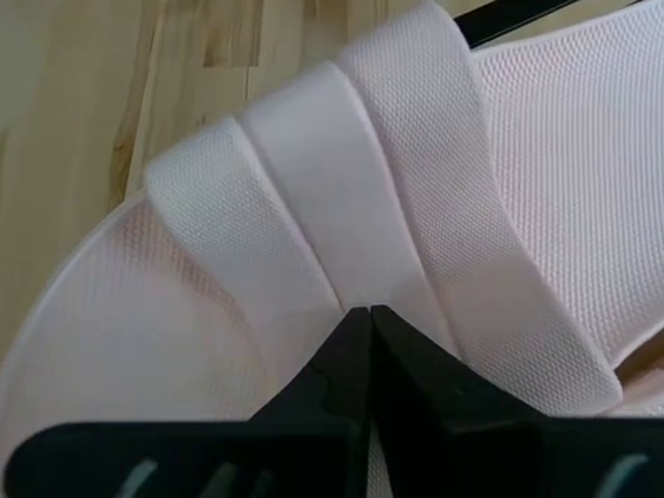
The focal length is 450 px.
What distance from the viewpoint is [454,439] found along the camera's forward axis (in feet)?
0.177

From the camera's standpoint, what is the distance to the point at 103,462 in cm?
3.6

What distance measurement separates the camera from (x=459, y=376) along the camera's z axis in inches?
2.76

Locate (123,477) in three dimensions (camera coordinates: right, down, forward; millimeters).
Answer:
(-17, 19, 36)

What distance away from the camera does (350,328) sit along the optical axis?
0.301 feet

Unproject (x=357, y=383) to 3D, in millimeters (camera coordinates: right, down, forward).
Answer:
(4, 21, 68)

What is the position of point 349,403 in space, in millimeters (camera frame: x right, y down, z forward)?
(2, 21, 62)

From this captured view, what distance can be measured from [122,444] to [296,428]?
14 mm

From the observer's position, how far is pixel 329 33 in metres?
0.312

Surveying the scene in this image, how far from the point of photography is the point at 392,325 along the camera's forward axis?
9.4 cm

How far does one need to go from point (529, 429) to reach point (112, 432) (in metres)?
0.034

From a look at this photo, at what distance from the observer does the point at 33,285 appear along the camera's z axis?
11.35 inches

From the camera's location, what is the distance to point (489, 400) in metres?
0.063

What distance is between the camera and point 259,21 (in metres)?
0.320

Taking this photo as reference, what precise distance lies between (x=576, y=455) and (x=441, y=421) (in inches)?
0.93
